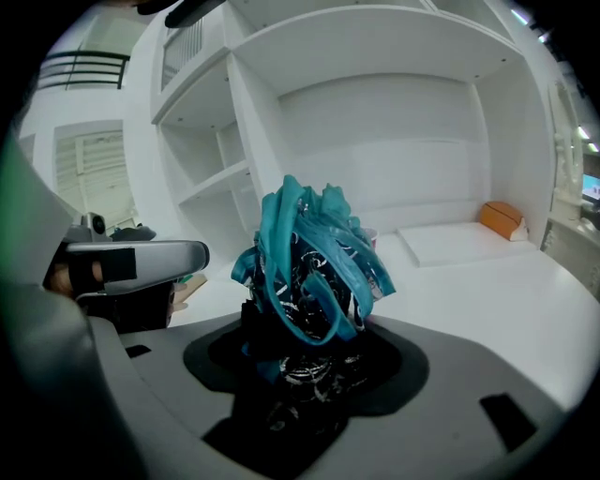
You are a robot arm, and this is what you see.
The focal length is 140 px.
The distance between the lens and the spot at pixel column 239, row 167 is 22.4cm.
The spot at pixel column 228, row 163 has a depth from the camera of 47.6cm.
When the spot at pixel column 208, row 149 and the spot at pixel column 255, row 170 are compared by camera distance, the farther is the spot at pixel column 208, row 149.
Seen from the camera, the spot at pixel column 194, row 156 lies at a depth of 35.4cm.
From where the picture was taken, the spot at pixel column 379, row 124 is about 31.1cm away.
Looking through the camera, the spot at pixel column 211, row 212 is about 42.6cm away.
A straight line from the spot at pixel column 255, row 170 to the spot at pixel column 194, row 156 would be 33.1cm long.
